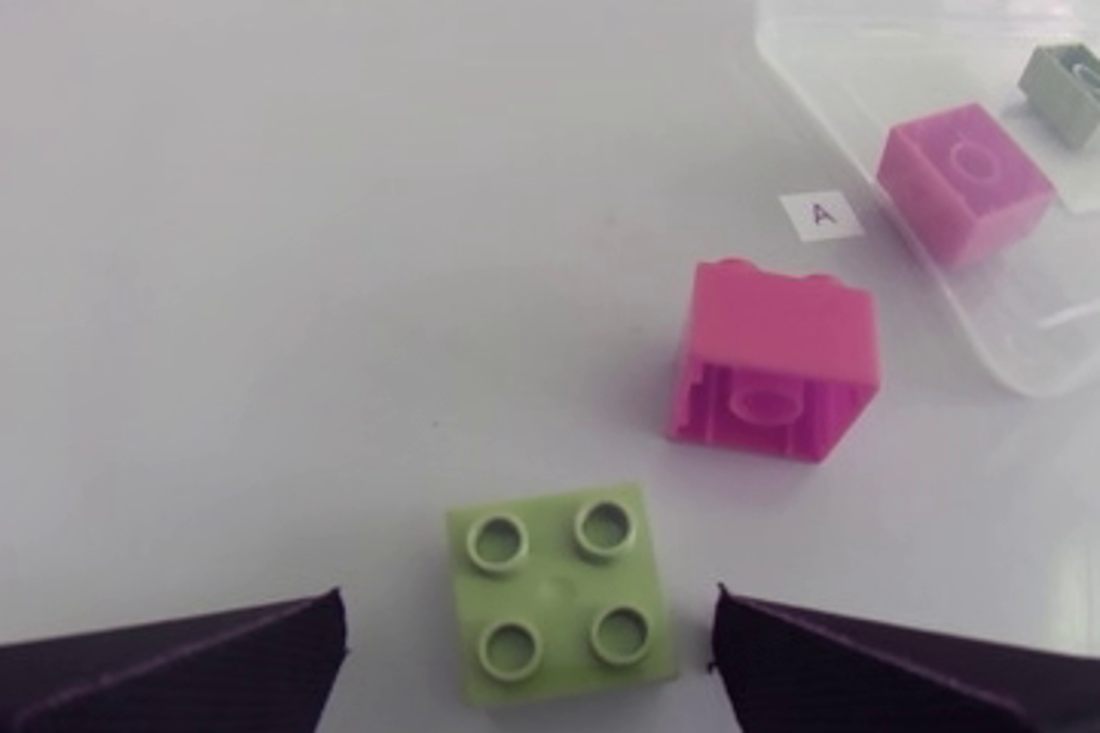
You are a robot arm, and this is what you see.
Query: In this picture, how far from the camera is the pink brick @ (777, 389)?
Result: It's roughly 0.108 metres from the lens.
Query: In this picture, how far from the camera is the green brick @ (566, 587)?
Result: It's roughly 0.099 metres from the lens.
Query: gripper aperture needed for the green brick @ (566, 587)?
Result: Roughly 0.029 metres.
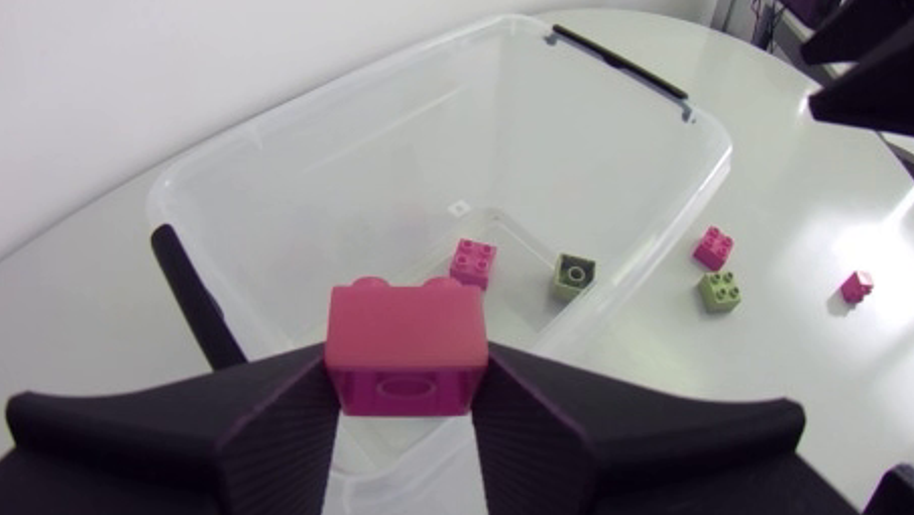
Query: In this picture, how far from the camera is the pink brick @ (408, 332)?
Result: It's roughly 0.092 metres from the lens.
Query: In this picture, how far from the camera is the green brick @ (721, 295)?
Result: It's roughly 0.320 metres from the lens.
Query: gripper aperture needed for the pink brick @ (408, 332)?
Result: Roughly 0.033 metres.
